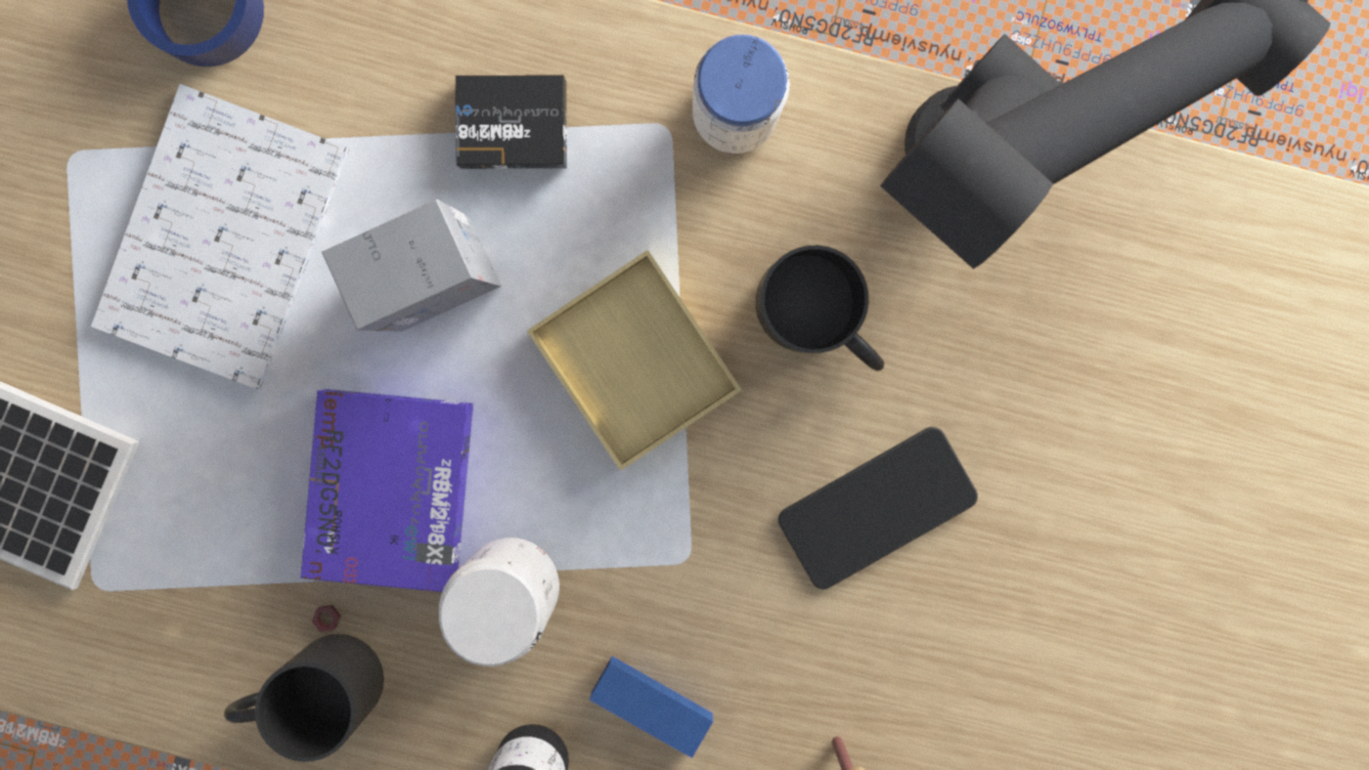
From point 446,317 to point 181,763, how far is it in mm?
948

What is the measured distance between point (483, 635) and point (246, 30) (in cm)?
51.0

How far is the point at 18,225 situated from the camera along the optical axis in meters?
1.199

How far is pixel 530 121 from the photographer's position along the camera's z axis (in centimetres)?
116.8

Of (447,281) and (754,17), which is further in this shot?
(754,17)

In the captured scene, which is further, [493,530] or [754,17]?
[754,17]

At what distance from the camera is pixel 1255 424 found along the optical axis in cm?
120.4

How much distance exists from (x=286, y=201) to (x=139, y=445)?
23.2cm

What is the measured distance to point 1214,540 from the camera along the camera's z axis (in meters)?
1.207

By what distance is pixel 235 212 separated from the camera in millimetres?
1188

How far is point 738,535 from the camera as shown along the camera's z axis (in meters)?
1.207

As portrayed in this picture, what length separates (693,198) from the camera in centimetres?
119.9

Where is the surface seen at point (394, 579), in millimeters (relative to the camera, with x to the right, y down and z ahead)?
(-229, 154, 1172)

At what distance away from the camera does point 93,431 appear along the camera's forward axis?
119.0 centimetres

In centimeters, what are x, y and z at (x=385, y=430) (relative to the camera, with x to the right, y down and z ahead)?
(-23.5, 3.6, 116.8)

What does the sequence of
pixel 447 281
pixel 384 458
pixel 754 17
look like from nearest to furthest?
pixel 447 281 < pixel 384 458 < pixel 754 17

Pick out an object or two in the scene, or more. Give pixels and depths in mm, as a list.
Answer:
- phone [877,507]: 1198 mm
- jar [499,602]: 1071 mm

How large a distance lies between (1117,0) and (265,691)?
1312 mm
